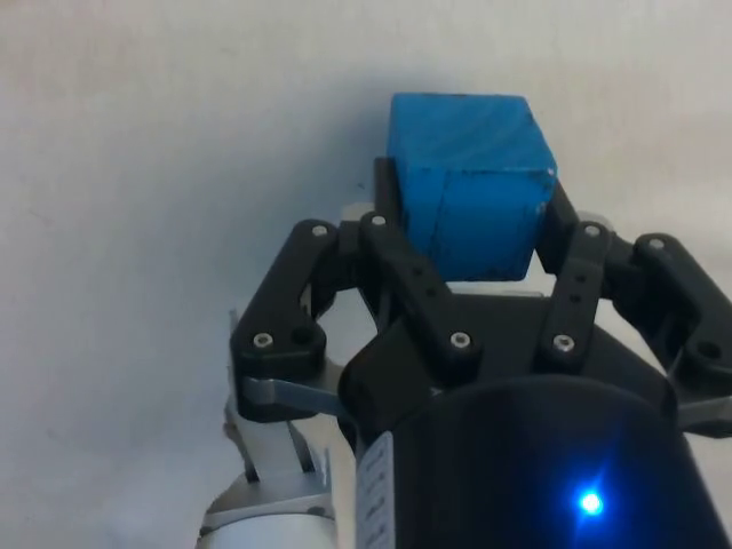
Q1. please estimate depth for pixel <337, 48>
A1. 29.3 centimetres.

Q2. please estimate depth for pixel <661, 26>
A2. 30.2 centimetres.

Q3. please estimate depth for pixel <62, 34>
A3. 27.7 centimetres.

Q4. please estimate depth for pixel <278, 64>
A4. 29.4 centimetres.

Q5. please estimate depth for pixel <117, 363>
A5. 40.1 centimetres.

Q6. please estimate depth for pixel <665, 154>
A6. 34.6 centimetres.

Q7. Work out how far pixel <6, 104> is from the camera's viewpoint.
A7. 29.3 centimetres.

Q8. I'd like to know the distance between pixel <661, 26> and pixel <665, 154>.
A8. 6.8 centimetres.

